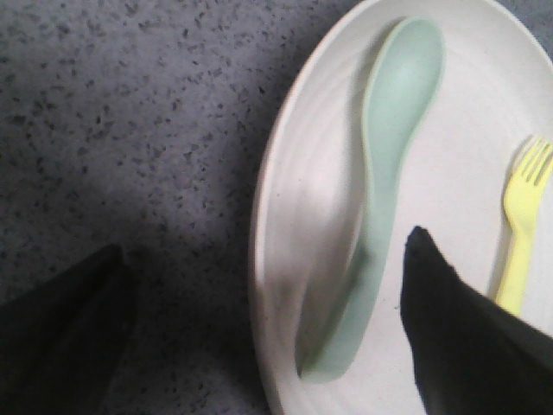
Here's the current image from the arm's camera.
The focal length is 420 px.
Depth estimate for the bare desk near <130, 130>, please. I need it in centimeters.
Approx. 13.4 cm
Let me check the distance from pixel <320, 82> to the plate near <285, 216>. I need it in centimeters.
Approx. 5.0 cm
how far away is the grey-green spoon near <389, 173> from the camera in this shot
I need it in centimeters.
Approx. 17.5 cm
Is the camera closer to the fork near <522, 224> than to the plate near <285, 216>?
No
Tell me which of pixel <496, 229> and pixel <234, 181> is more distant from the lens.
Pixel <496, 229>
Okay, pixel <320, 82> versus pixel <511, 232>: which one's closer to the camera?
Pixel <320, 82>
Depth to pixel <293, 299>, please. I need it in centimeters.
Approx. 16.1 cm
